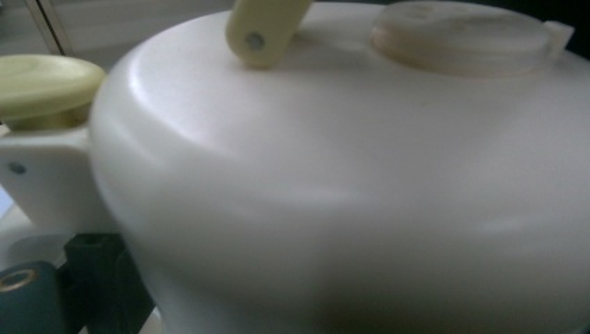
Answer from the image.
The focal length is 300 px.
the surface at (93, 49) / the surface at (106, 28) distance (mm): 90
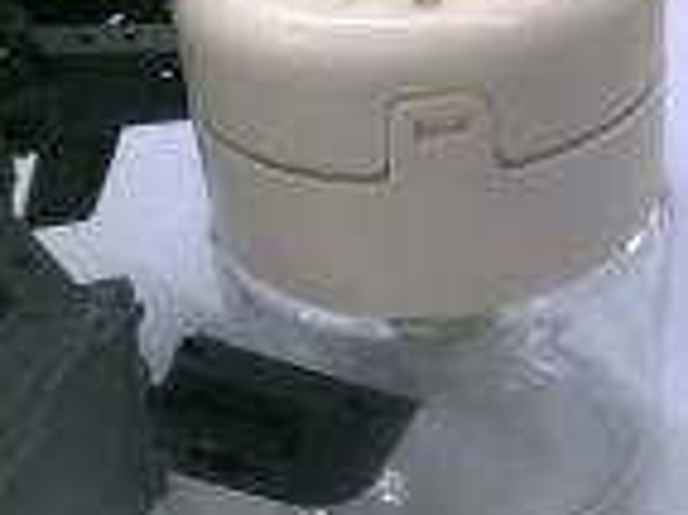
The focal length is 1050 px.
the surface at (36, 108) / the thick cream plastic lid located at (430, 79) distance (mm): 87
